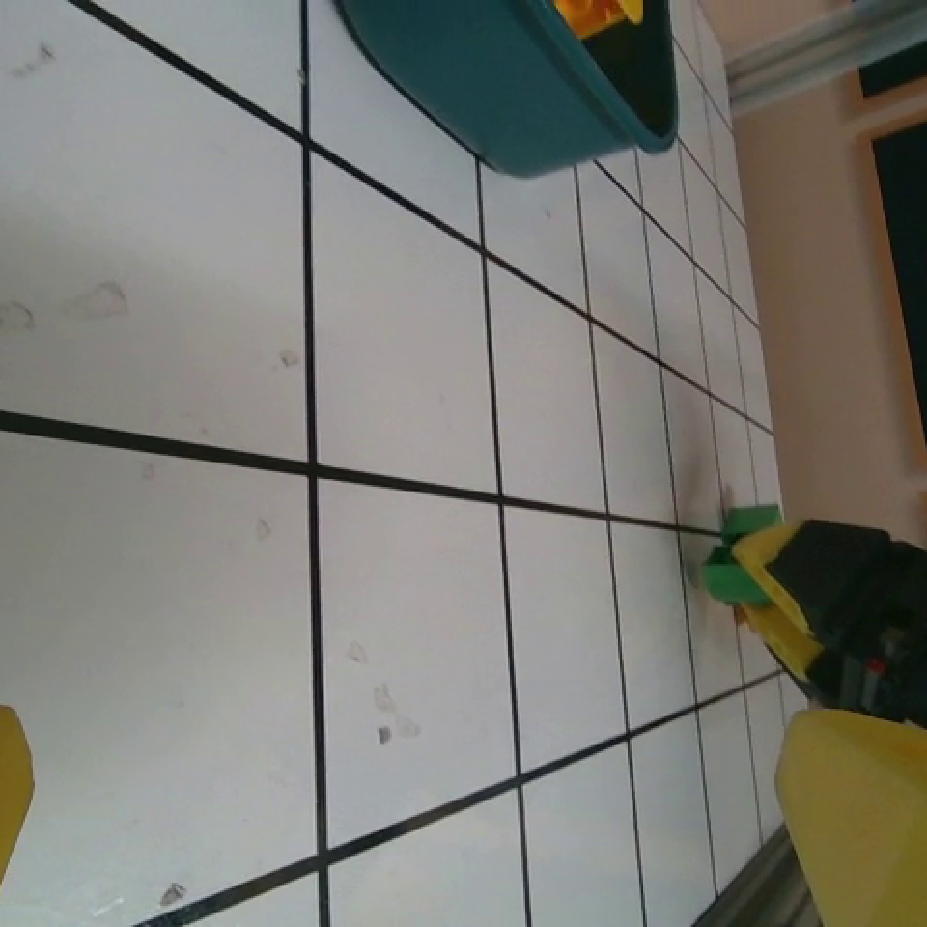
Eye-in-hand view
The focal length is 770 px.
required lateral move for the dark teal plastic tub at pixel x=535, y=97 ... right
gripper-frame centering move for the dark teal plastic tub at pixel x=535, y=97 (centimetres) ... 5 to the right and 7 up
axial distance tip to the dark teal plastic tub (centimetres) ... 22
